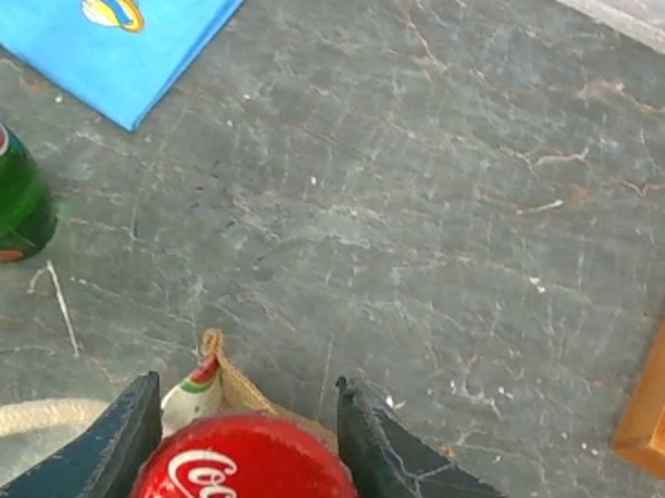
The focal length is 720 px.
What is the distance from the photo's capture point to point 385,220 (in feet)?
1.619

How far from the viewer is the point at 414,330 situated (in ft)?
1.538

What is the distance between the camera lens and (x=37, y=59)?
50.1 centimetres

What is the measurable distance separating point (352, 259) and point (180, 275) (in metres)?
0.115

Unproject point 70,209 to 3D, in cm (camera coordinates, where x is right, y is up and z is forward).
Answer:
(-17.7, 2.7, 47.4)

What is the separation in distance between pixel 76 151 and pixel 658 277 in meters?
0.404

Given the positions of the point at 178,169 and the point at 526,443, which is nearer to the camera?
the point at 526,443

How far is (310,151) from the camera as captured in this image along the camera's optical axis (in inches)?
19.92

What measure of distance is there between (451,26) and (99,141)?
0.269 metres

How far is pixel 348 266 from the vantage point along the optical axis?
0.479 m

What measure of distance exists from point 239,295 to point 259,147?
108mm

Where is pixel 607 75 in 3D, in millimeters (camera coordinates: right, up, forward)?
(197, 123, 550)

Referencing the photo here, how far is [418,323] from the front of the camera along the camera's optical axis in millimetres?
471

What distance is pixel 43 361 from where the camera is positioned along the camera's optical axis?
43.6 centimetres

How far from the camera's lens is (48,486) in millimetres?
84

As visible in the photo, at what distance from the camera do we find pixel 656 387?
1.448ft

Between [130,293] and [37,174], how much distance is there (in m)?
0.094

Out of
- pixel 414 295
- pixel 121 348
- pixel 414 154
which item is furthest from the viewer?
pixel 414 154

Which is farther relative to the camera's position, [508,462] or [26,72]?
[26,72]

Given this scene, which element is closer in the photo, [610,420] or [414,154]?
[610,420]

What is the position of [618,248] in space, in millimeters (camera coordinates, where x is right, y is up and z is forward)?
(191, -1, 503)

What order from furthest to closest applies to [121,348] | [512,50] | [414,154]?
[512,50]
[414,154]
[121,348]

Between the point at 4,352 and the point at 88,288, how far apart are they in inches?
2.65
